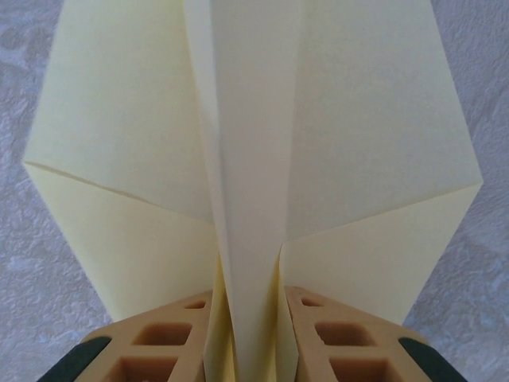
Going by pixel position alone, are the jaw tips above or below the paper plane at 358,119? Below.
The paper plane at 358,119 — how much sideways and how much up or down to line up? Right: 3.0 centimetres, up: 5.0 centimetres.
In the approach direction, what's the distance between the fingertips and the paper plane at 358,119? 2.2 centimetres.
